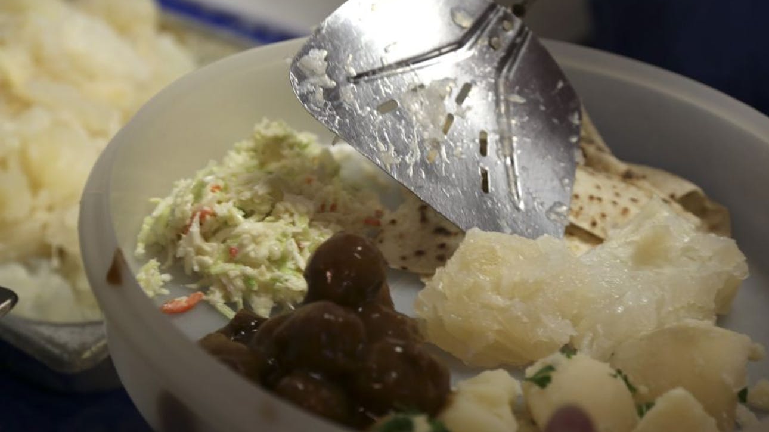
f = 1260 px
Q1. How far is the shredded cabbage at (x=254, y=219) away from the lefse flatbread at (x=588, y=207)? I need it in centimeters.
A1. That's roughly 12.1 centimetres.

